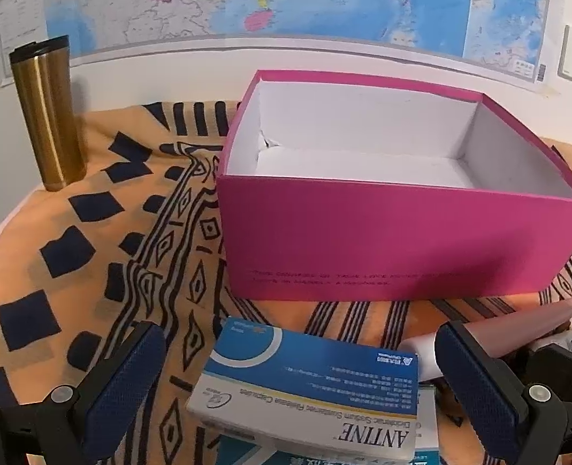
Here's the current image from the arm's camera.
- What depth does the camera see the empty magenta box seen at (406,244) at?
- 7.9 in
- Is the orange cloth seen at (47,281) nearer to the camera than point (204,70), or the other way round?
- the orange cloth seen at (47,281)
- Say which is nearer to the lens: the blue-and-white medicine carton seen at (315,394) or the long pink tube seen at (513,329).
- the blue-and-white medicine carton
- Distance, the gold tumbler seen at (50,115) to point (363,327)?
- 16.2 in
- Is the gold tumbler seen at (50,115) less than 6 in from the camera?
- no
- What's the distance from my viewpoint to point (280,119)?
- 15.3 in
